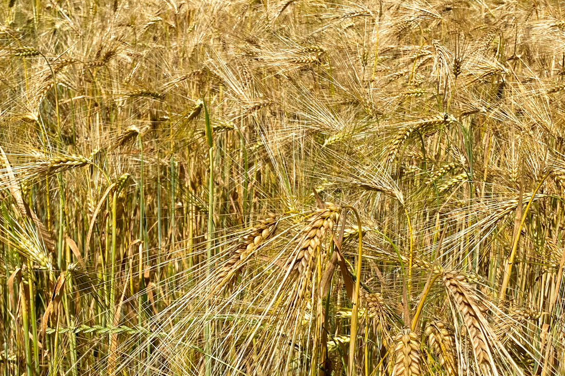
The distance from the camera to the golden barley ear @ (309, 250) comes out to 75.2 cm.
